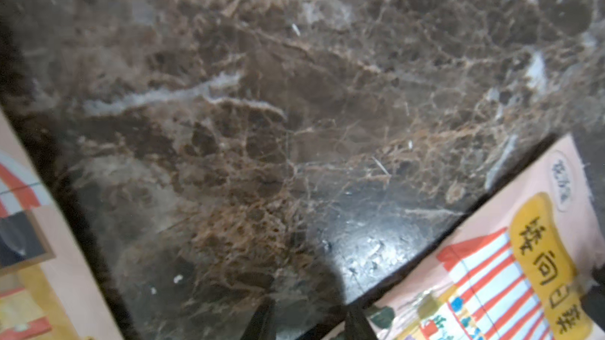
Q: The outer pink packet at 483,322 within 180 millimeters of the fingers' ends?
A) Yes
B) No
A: A) Yes
